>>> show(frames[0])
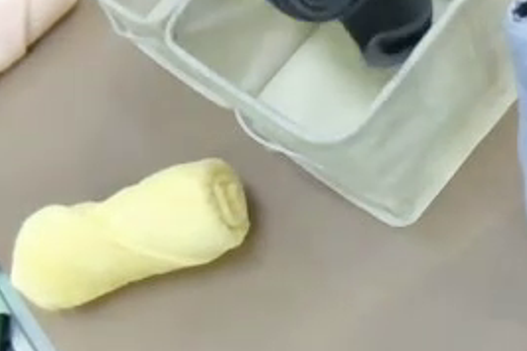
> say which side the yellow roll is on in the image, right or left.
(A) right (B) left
(B)
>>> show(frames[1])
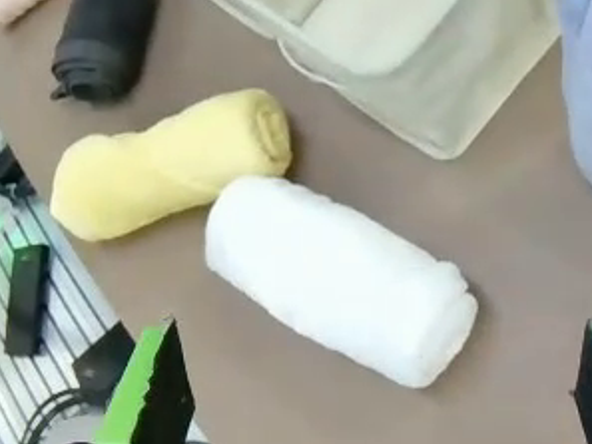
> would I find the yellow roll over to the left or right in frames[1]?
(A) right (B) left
(B)
